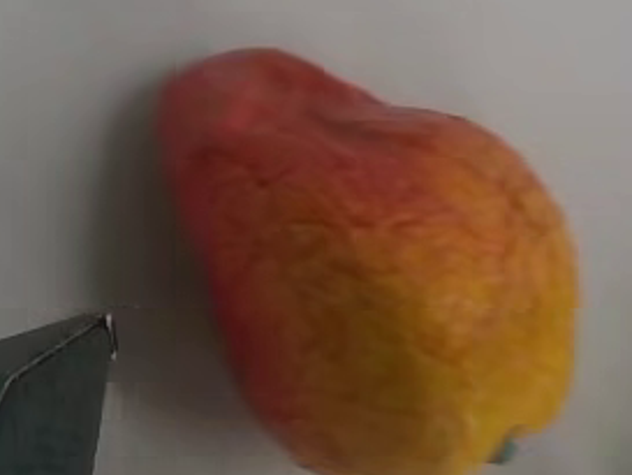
d(point (441, 269), point (459, 353)) (cm) = 1.0
point (10, 395) depth from viewpoint (cm) = 7.3
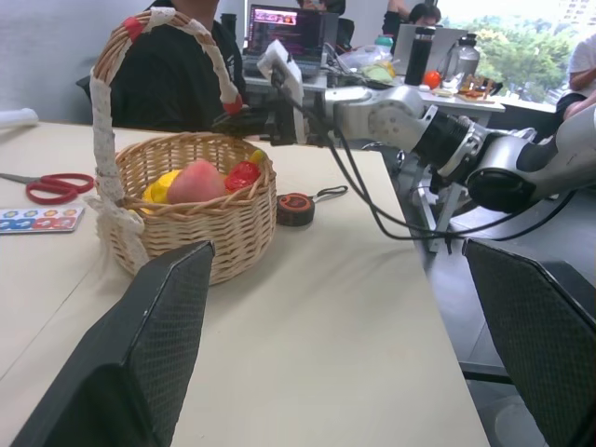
d(point (517, 271), point (306, 204)) (cm) = 43.6
point (242, 210) depth from viewpoint (cm) = 35.6
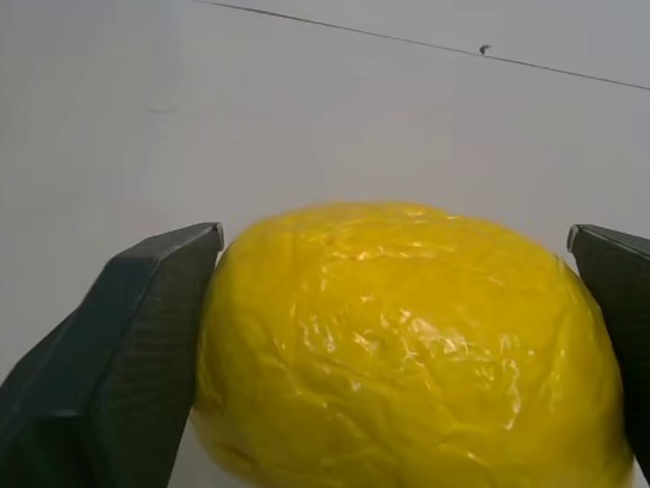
d(point (367, 30), point (364, 379)) (cm) = 16.5
point (342, 421) depth from viewpoint (cm) = 6.6
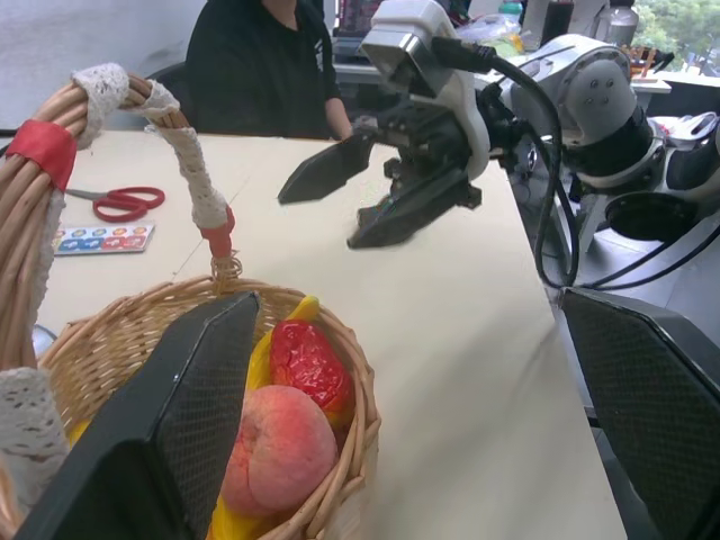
d(point (675, 315), point (249, 47)) (cm) = 102.3
point (675, 315) depth from viewpoint (cm) = 7.4
